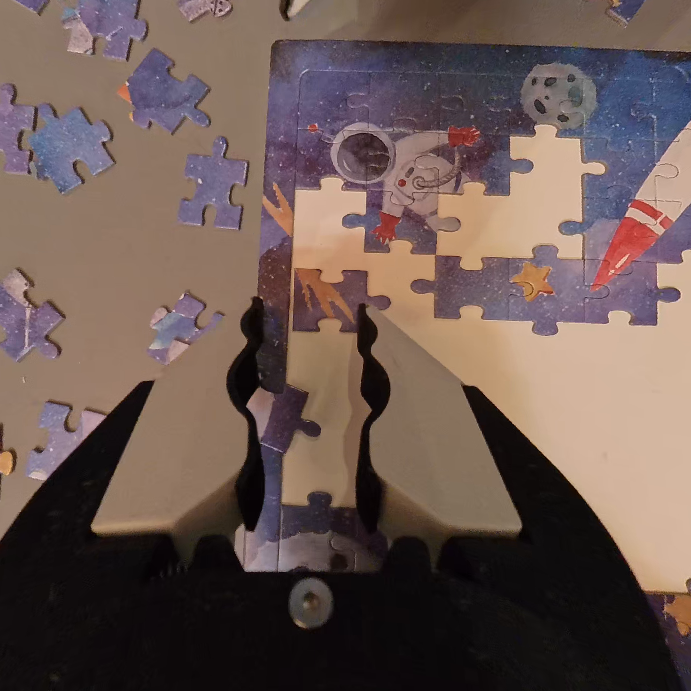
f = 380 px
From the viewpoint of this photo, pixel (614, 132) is 17.8 centimetres away.
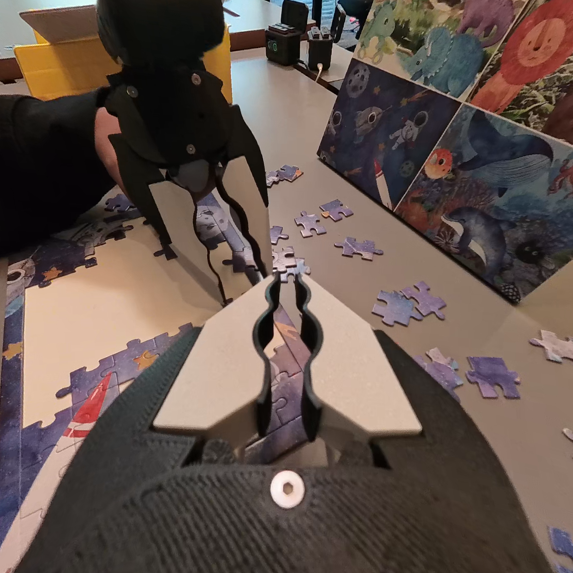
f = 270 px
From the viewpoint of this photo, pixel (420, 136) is 28.5 centimetres away.
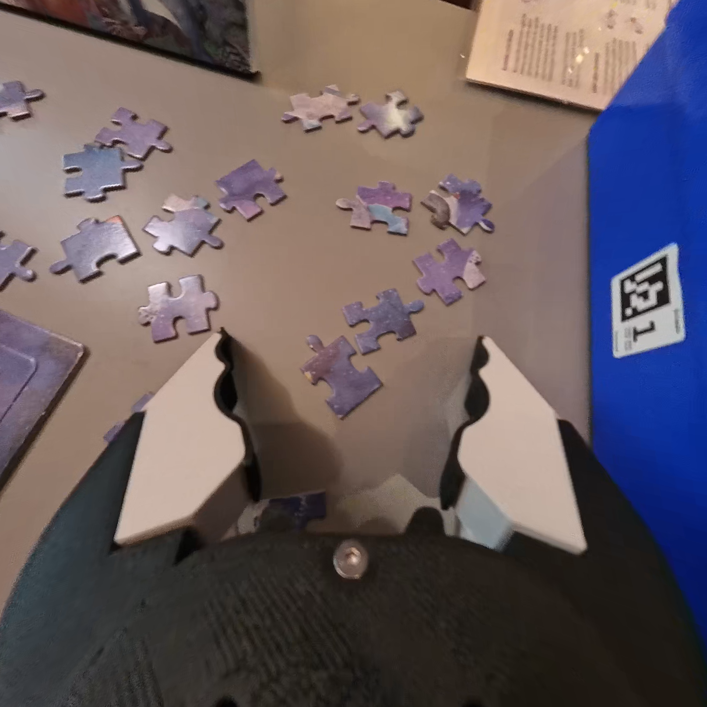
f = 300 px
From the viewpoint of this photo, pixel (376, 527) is 13.0 centimetres away.
